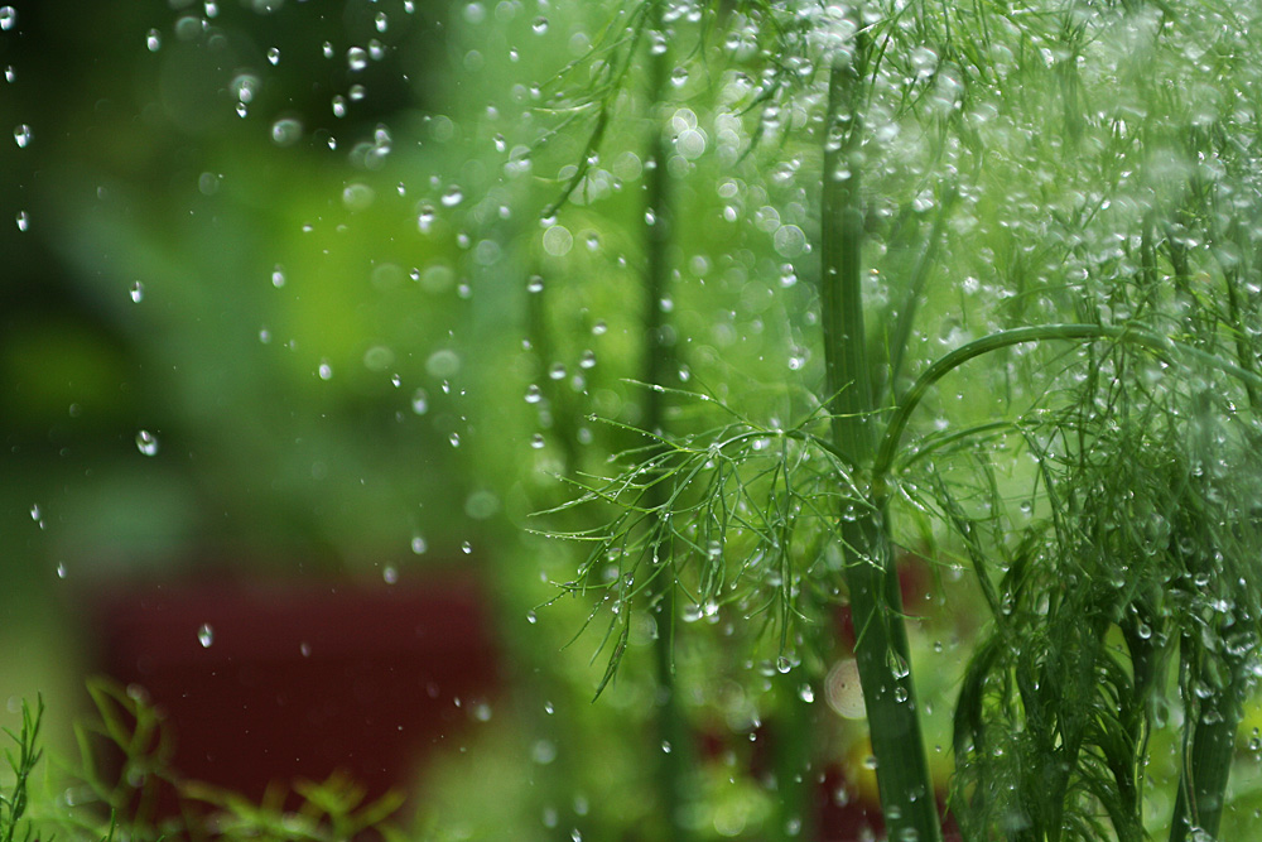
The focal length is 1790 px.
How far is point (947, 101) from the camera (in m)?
0.726
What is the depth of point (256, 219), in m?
1.551
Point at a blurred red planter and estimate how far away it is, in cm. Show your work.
Position in the image: (300, 672)
Opposite edges: (100, 664), (494, 683)
Size in pixels = √((494 - 100)² + (683 - 664)²) = 394 px
Physical size ≈ 27.0 cm
Distance from the camera = focal length · physical size / size in pixels = 1790 · 27.0 / 394 = 122.7 cm
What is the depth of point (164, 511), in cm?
149.2
